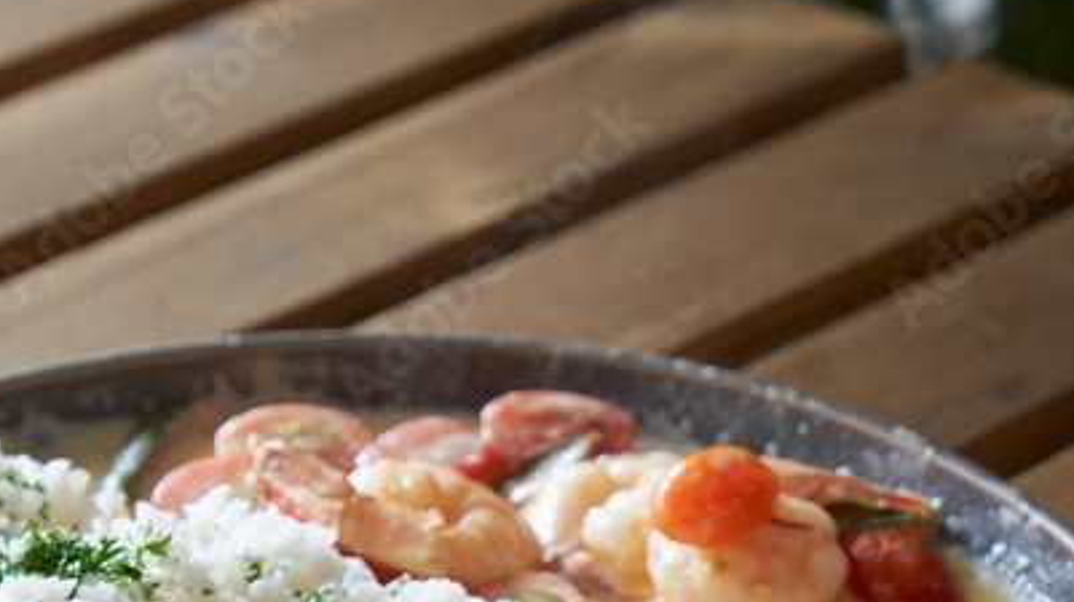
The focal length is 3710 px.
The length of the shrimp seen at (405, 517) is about 5.5 centimeters.
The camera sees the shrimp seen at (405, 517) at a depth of 68.0 centimeters.
